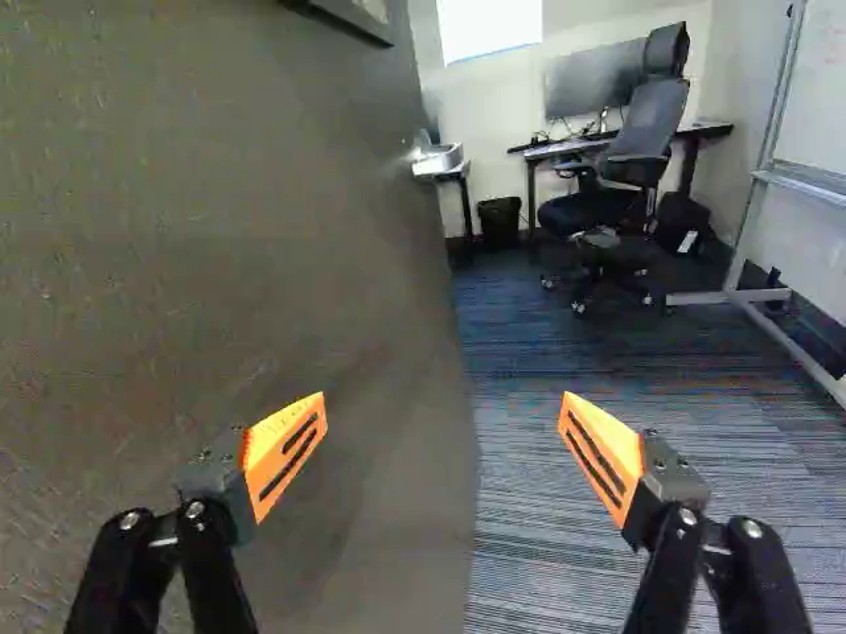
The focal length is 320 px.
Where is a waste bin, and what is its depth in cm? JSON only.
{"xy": [500, 225], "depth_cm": 271.3}
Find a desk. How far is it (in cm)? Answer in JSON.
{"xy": [555, 148], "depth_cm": 223.8}
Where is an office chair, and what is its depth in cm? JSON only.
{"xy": [621, 172], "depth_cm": 157.5}
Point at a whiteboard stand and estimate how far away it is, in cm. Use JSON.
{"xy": [760, 297], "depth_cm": 149.9}
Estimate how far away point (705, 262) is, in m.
2.04
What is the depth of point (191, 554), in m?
0.09
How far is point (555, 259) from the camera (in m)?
2.48
